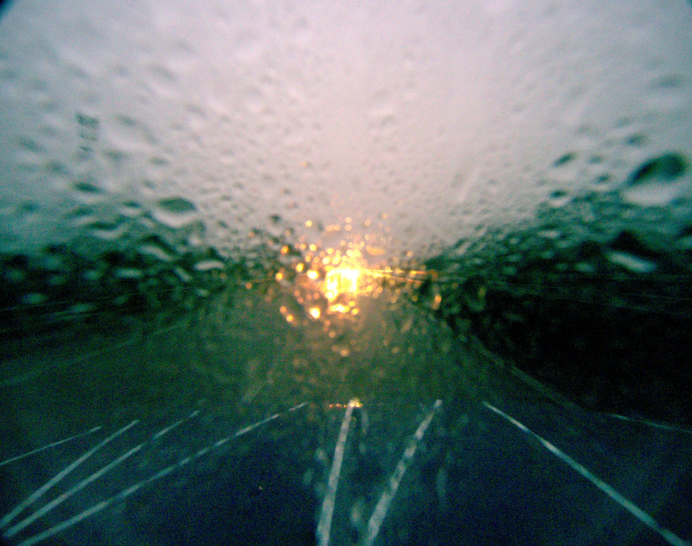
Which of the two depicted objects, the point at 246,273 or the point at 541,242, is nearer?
the point at 541,242

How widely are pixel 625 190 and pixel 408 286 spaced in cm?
2803

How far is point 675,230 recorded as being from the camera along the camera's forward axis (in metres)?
17.0

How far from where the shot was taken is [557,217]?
26346mm

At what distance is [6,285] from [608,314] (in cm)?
2146

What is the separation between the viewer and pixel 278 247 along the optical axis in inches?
1854

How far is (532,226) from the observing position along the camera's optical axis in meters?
29.3

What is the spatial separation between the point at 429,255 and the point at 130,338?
2661 inches

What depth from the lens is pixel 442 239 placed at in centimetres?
5940

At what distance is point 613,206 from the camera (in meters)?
23.5

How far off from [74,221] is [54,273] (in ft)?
10.2

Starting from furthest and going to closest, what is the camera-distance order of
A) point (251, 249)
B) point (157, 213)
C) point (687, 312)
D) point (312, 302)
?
point (251, 249) > point (157, 213) > point (312, 302) > point (687, 312)

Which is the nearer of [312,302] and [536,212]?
[312,302]

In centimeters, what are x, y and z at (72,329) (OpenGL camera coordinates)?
(-861, -179, -838)

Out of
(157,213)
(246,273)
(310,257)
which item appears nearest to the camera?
(157,213)

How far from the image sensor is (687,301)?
2.70m

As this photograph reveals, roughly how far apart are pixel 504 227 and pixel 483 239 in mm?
3829

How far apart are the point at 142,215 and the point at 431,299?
737 inches

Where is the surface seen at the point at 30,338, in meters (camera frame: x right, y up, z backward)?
(-8.72, -1.82, -7.39)

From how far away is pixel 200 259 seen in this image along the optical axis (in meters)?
24.2

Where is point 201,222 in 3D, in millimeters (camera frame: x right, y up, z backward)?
(-13270, 4674, -24108)

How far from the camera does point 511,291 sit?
1205cm

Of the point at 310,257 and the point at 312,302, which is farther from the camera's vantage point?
the point at 310,257
